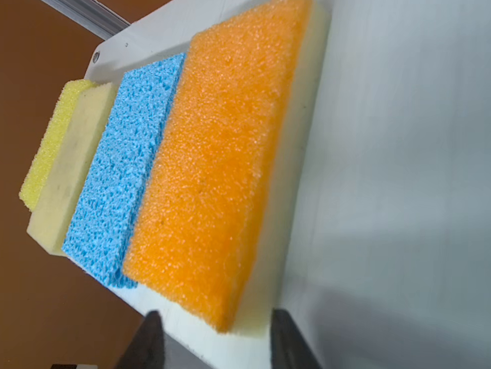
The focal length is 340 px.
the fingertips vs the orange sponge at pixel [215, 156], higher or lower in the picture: lower
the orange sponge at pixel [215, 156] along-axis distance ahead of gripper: 51 millimeters
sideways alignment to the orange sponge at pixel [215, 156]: right 1 millimeter
